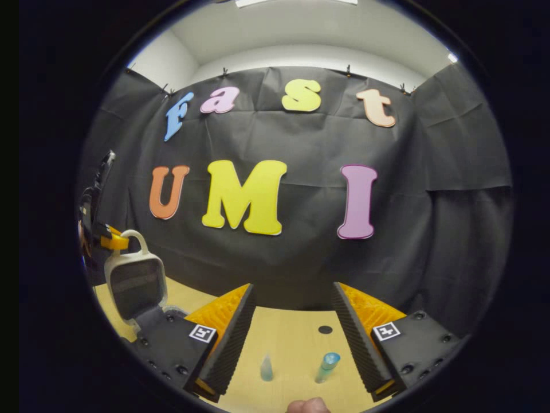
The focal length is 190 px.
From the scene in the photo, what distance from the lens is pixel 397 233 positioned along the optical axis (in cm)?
68.3

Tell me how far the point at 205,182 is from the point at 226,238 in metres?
0.319

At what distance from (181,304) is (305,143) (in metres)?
0.983

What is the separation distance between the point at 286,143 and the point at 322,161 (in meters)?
0.188

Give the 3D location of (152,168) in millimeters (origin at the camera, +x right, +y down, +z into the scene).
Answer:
(-767, -262, 908)

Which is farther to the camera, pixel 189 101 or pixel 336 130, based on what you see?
pixel 189 101

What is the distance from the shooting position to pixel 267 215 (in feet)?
2.379

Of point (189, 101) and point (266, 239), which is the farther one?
point (189, 101)

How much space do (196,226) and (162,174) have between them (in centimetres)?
42.2

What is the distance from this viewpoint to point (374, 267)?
665 mm

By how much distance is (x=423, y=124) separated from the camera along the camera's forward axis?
0.749 meters

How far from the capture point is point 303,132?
2.584 feet

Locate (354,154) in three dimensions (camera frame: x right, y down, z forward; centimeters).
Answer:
(34.8, -26.6, 72.3)

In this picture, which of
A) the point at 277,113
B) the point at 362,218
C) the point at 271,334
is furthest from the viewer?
the point at 277,113

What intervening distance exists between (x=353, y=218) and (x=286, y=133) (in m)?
0.533

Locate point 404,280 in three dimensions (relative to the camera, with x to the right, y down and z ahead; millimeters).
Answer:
(625, 415, 654)

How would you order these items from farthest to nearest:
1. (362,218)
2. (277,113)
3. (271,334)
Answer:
(277,113)
(362,218)
(271,334)

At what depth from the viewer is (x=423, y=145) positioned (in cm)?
76.8

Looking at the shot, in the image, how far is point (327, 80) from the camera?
0.817m

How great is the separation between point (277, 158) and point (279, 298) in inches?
27.33

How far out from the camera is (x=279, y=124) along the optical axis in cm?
80.7

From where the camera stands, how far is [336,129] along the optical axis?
767 mm

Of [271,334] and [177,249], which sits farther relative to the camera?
[177,249]
